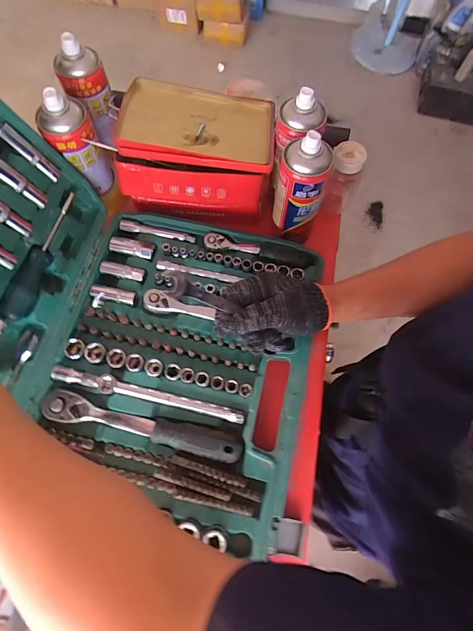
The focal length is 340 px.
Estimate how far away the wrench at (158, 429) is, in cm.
42.1
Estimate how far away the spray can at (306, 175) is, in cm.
45.8
